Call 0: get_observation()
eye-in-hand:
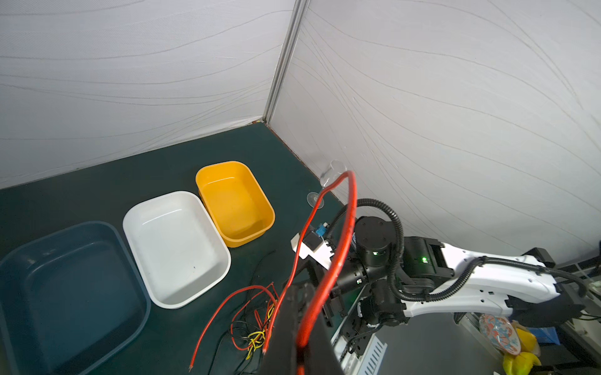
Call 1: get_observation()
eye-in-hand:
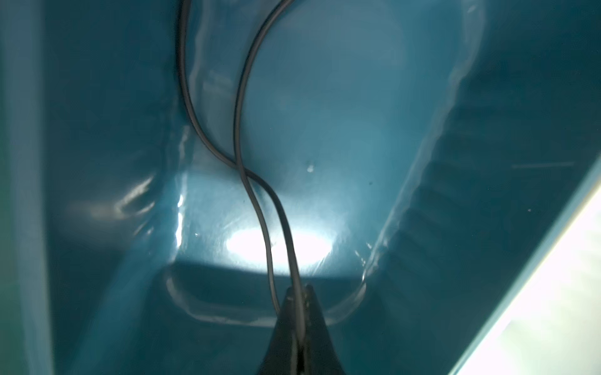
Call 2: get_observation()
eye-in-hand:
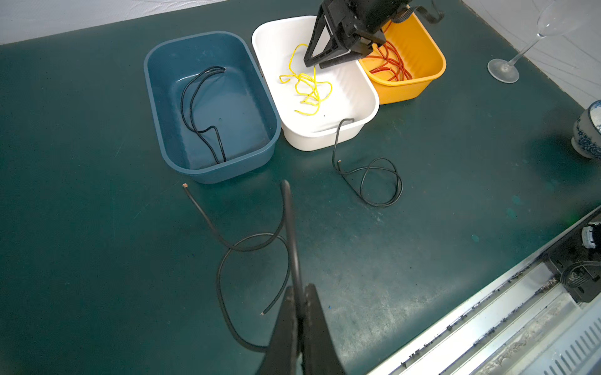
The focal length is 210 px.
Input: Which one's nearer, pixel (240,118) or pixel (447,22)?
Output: pixel (240,118)
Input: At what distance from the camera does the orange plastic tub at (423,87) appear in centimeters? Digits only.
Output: 38.5
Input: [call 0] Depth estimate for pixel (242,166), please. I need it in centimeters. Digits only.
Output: 68.0
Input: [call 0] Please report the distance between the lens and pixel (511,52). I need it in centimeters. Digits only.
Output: 44.8
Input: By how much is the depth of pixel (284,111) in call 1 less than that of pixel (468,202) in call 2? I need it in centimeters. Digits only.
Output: 23.8
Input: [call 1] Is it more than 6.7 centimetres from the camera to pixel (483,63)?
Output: Yes
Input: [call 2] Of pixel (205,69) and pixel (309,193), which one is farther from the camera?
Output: pixel (205,69)
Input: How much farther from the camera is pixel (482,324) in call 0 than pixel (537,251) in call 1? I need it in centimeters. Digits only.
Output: 60.0
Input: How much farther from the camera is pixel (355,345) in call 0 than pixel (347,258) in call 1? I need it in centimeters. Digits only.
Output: 37.5
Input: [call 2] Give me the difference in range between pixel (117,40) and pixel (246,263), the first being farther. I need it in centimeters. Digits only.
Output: 14.4
